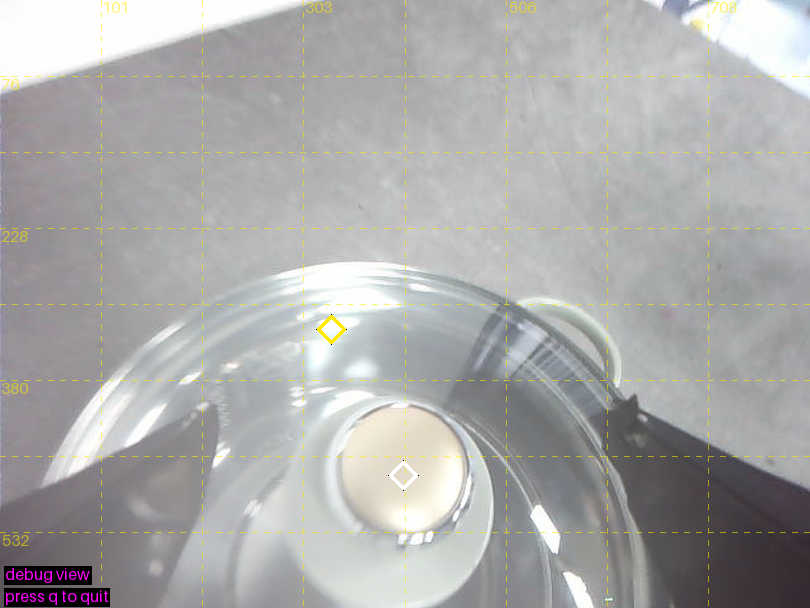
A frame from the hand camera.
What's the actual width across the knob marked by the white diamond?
1.6 inches.
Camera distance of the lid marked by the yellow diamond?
11.8 inches.
